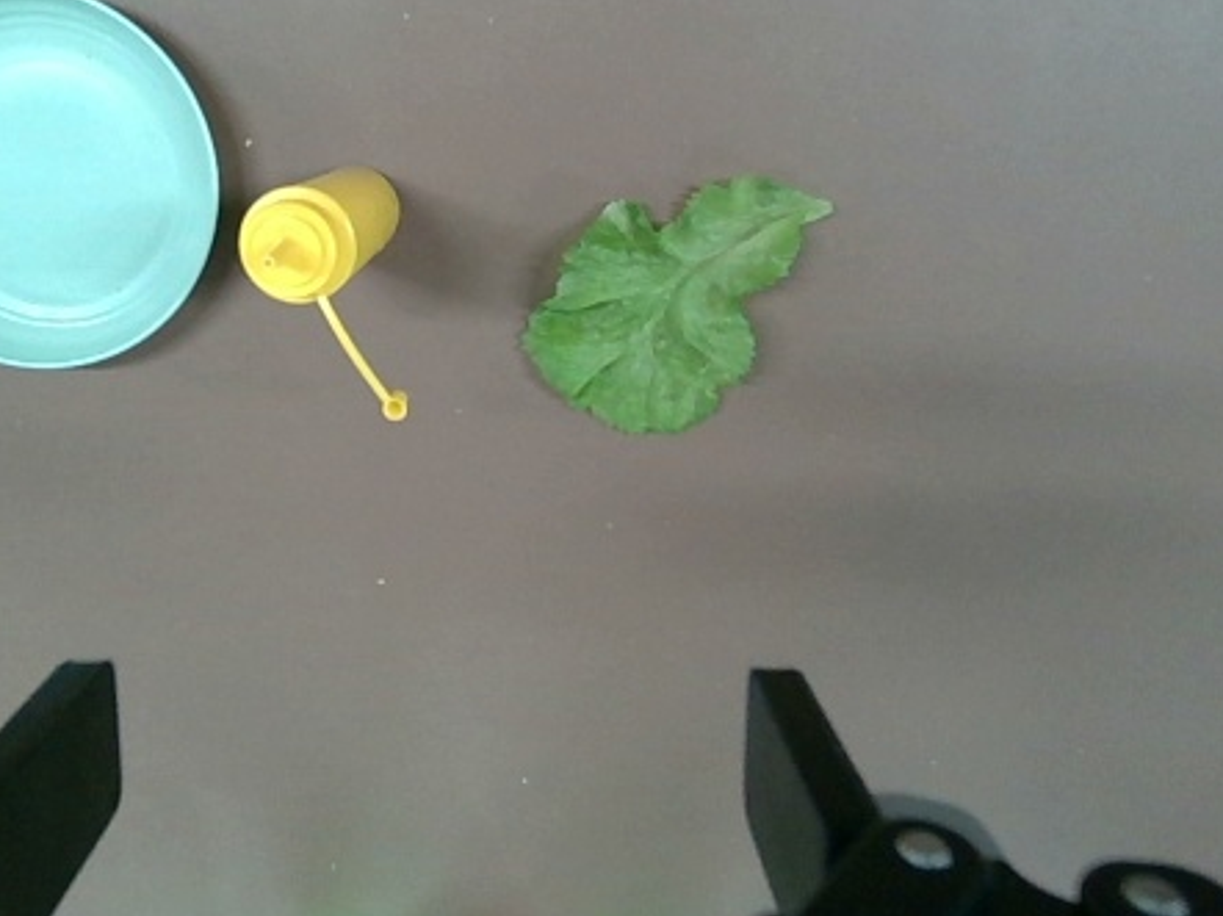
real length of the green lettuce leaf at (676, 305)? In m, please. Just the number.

0.145

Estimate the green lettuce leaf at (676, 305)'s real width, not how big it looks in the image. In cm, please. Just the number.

10.1

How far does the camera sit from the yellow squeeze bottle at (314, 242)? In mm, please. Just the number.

416

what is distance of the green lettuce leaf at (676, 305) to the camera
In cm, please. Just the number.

55.7

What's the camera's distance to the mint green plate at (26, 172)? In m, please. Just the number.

0.563

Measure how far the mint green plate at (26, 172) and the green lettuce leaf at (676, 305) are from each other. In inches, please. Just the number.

13.7

